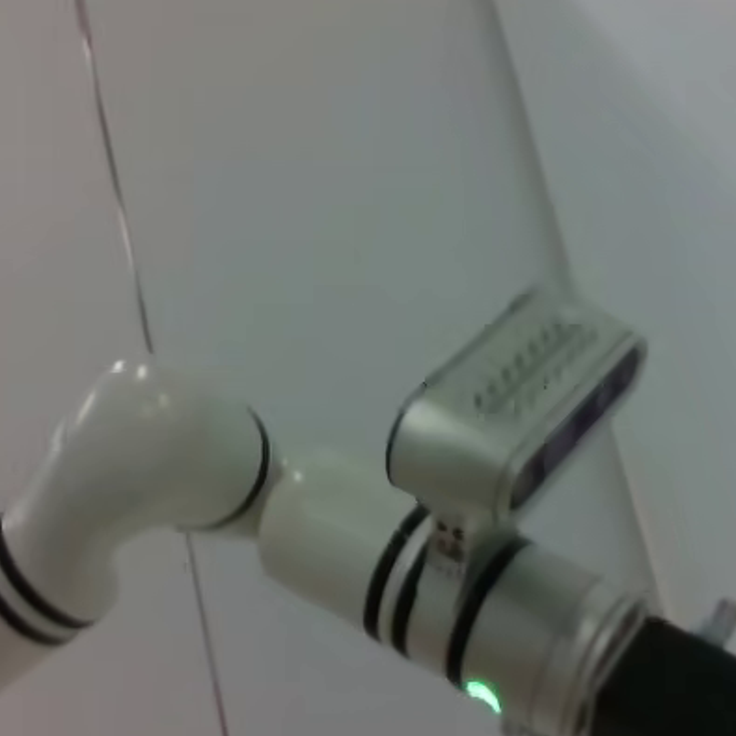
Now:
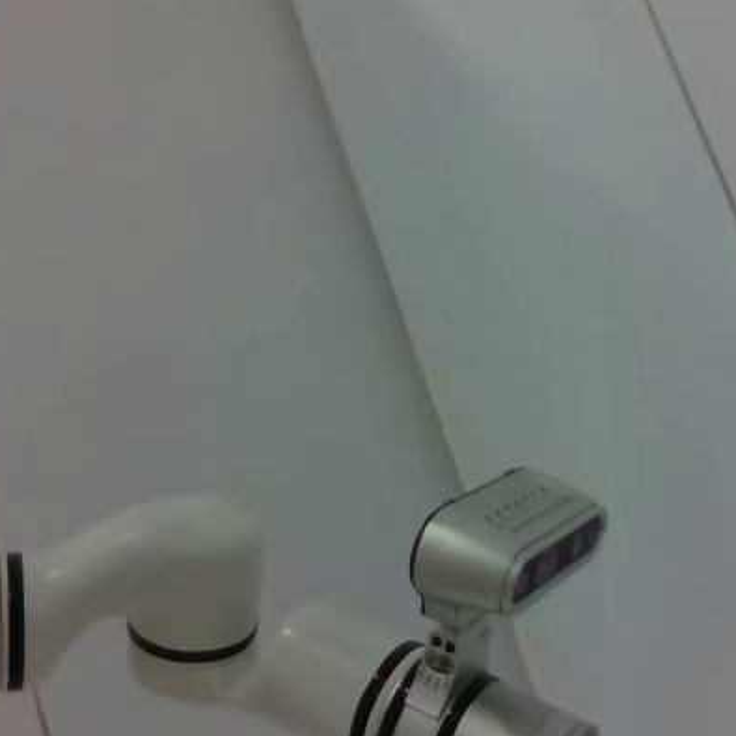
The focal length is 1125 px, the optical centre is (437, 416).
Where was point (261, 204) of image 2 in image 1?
[467, 250]
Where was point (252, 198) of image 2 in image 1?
[459, 244]
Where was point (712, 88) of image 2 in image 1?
out of view
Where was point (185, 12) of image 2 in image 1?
[411, 61]
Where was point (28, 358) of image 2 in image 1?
[239, 387]
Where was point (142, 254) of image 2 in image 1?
[351, 293]
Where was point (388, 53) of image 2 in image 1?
[606, 109]
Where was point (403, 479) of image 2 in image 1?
[583, 534]
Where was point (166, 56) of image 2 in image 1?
[390, 104]
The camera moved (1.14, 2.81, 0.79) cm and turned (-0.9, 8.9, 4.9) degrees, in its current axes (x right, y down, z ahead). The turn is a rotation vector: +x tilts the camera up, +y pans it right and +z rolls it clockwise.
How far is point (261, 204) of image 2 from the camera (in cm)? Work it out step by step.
Match in image 1: (467, 250)
Lens distortion: small
Corrected for the turn = (467, 250) rotated by (0.9, -8.9, -4.9) degrees = (276, 236)
Parallax in y = 236 - 204 = 32 px
Pixels from centre = 236 - 416 = -180 px
Depth = (focal length * move down - pixels from centre * move ahead) / parallax = (1125 * 2.81 - (-180) * 0.79) / 32 = (3161.25 - (-142.2)) / 32 = 3303.45 / 32 = 103.2 cm
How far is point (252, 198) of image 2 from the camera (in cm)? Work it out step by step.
Match in image 1: (459, 244)
Lens distortion: small
Corrected for the turn = (459, 244) rotated by (0.9, -8.9, -4.9) degrees = (268, 230)
Parallax in y = 230 - 198 = 32 px
Pixels from centre = 230 - 416 = -186 px
Depth = (focal length * move down - pixels from centre * move ahead) / parallax = (1125 * 2.81 - (-186) * 0.79) / 32 = (3161.25 - (-146.94)) / 32 = 3308.19 / 32 = 103.4 cm
